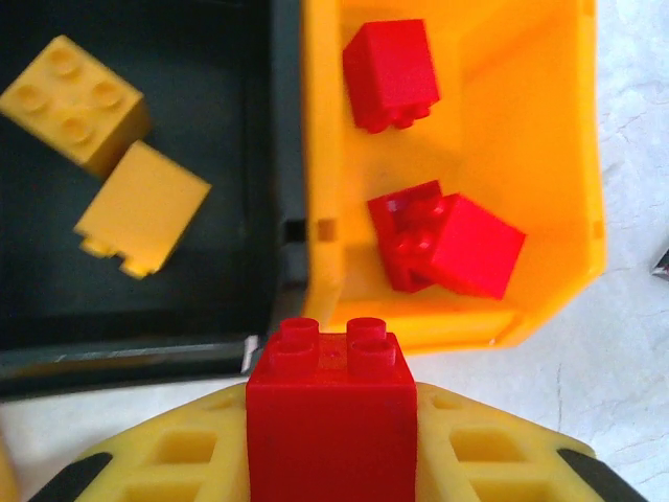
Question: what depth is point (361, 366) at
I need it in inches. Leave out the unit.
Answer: 2.8

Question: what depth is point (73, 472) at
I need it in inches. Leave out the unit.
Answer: 2.3

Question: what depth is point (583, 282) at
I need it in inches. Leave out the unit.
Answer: 6.5

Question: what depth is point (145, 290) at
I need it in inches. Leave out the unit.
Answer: 7.1

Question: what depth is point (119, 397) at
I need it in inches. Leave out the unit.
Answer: 7.1

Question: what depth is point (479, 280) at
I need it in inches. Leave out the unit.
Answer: 6.6

